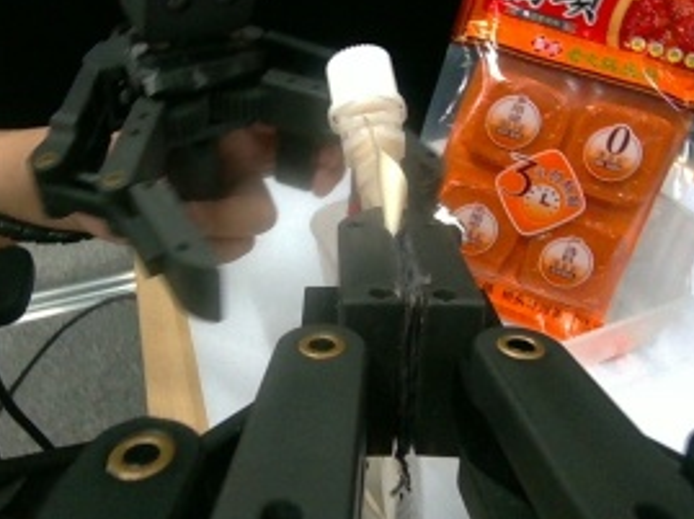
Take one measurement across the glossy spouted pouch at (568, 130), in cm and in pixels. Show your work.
Real size ≈ 17.2 cm
Endpoints: (436, 91), (683, 164)
Apparent size = sqrt((683 - 436)^2 + (164 - 91)^2) = 258 px
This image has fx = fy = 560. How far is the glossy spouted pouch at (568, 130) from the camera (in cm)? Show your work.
Distance = focal length * real size / apparent size = 560 * 17.2 / 258 = 37.3 cm
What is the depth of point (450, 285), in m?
0.083
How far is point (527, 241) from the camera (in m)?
0.394
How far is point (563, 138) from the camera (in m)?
0.378
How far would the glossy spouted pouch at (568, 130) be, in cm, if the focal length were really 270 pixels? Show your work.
Distance = focal length * real size / apparent size = 270 * 17.2 / 258 = 18.0 cm
